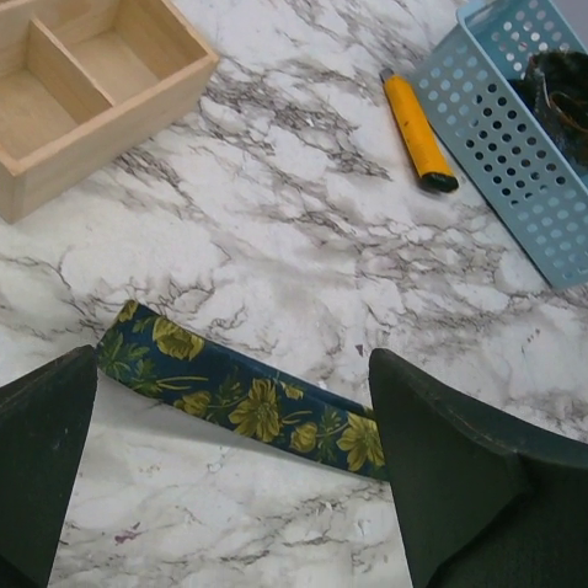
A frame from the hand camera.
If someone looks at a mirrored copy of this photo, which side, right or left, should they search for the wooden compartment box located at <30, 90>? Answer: Right.
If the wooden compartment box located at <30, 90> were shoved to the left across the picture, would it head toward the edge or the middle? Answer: The edge.
